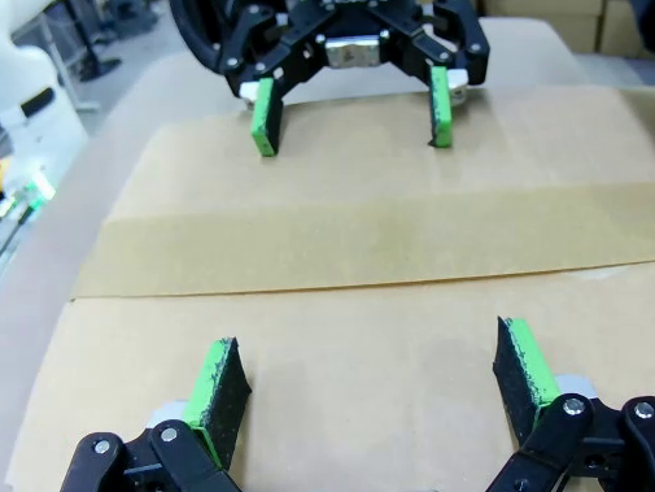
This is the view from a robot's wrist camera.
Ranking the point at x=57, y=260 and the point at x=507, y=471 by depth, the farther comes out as the point at x=57, y=260.
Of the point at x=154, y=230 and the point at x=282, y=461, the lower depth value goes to the point at x=282, y=461.
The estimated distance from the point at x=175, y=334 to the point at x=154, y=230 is 0.07 meters.
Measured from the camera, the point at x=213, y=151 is 0.26 meters away.
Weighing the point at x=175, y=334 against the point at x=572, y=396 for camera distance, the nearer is the point at x=572, y=396.
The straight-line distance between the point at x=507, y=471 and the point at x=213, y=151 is 0.23 meters.
